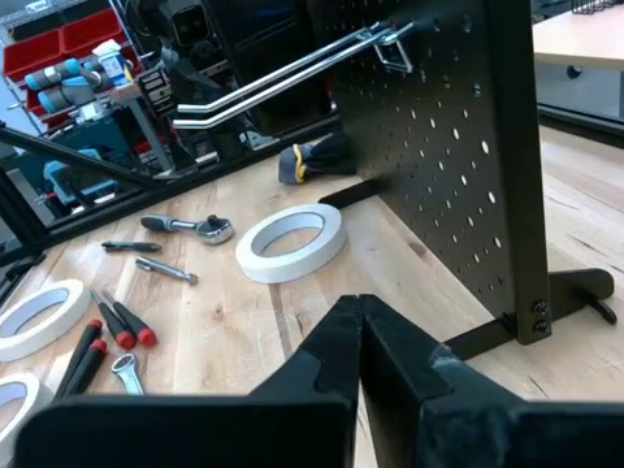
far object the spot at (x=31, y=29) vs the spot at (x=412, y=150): spot at (x=31, y=29)
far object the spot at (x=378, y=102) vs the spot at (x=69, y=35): spot at (x=69, y=35)
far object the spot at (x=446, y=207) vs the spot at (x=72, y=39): spot at (x=72, y=39)
